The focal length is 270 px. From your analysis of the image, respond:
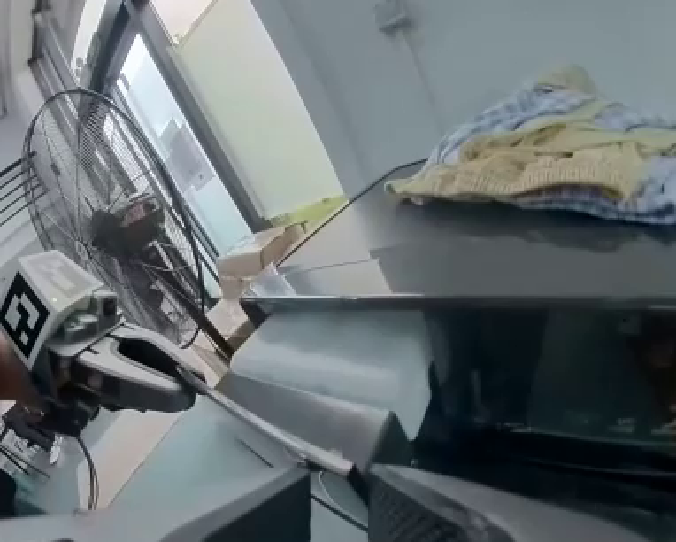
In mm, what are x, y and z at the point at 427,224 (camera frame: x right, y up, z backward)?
(75, 41, -226)

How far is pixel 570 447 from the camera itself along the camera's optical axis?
122 millimetres

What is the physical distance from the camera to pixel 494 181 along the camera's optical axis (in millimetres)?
179

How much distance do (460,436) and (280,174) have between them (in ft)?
5.425

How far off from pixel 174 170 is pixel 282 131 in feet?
3.984

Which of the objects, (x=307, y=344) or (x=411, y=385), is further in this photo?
(x=307, y=344)

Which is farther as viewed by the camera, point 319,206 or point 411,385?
point 319,206

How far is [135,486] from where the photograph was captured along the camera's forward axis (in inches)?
38.08

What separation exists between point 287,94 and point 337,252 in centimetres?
134.6

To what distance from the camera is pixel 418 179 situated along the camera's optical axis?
27.1 cm

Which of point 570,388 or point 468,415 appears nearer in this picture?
point 570,388

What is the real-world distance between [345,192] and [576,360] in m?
0.979

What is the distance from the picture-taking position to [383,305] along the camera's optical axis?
157 millimetres

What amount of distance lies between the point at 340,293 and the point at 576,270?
0.449ft

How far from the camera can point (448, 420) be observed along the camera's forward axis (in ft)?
0.553

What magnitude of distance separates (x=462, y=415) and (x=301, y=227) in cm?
136.9

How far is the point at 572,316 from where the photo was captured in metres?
0.094

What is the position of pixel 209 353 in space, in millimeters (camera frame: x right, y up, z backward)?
(-612, -368, -1152)

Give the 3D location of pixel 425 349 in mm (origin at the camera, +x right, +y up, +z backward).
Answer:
(56, -48, -159)

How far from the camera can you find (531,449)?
0.139 metres

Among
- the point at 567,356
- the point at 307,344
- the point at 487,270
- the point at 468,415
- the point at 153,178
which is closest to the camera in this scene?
the point at 567,356

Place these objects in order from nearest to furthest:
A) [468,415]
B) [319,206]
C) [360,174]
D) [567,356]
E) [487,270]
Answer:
1. [567,356]
2. [487,270]
3. [468,415]
4. [360,174]
5. [319,206]

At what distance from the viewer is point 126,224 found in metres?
0.648
